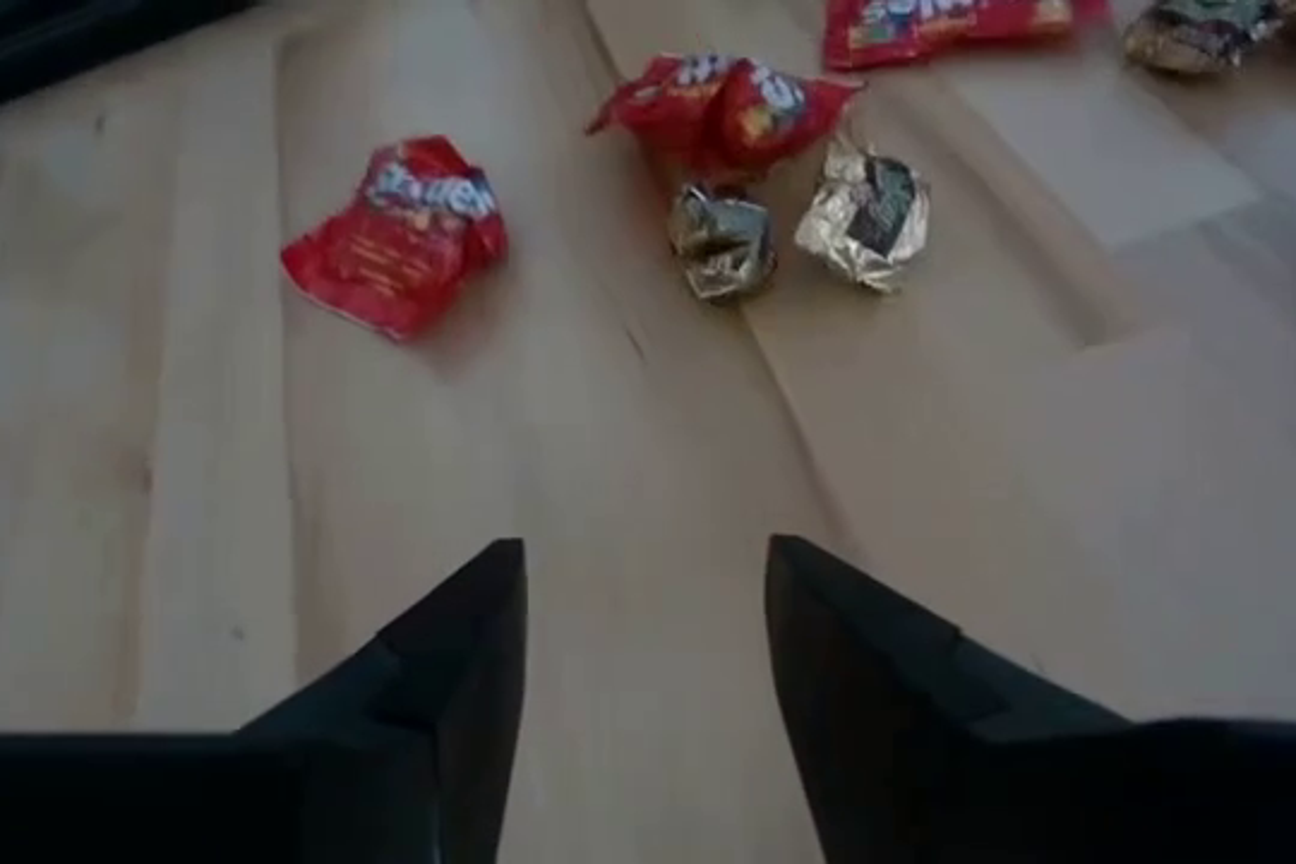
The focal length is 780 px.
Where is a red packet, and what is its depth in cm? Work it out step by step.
Position in the image: (399, 229)
Edges: (339, 311), (474, 165)
Apparent size = √((474 - 339)² + (311 - 165)²) = 199 px
Physical size ≈ 6.5 cm
Depth = focal length · physical size / apparent size = 780 · 6.5 / 199 = 25.5 cm
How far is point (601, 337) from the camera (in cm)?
22.7
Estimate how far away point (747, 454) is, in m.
0.196
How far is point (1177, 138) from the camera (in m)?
0.215
